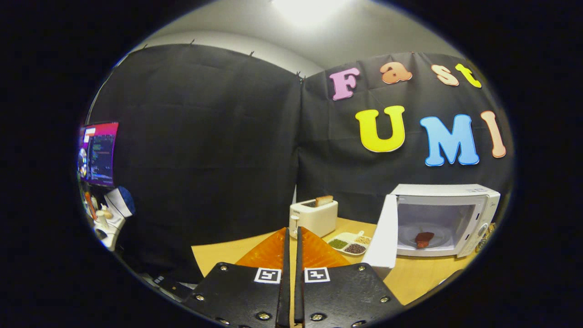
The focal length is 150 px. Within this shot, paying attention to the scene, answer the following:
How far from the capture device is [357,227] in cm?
65.4

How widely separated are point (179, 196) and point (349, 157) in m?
1.003

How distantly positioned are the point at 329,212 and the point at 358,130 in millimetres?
585

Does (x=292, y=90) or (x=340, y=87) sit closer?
(x=340, y=87)

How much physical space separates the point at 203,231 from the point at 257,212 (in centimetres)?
37.5

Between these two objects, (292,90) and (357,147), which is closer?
(357,147)

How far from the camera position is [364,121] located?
2.604 feet

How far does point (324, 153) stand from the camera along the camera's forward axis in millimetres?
974

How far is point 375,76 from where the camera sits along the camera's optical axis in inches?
28.61

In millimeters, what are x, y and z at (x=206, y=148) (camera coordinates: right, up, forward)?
(-494, 136, 708)

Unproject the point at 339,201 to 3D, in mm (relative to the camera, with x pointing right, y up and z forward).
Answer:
(264, -220, 860)

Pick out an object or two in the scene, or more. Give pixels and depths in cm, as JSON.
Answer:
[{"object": "wooden table", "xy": [218, 255], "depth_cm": 38.3}]

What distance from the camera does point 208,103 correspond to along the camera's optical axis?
682 mm

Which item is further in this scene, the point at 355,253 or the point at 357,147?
the point at 357,147

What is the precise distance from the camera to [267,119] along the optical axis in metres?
0.952

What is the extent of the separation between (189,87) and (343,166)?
3.654 feet

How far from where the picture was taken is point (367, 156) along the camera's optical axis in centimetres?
77.1

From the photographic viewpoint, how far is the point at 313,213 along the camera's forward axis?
0.512 metres
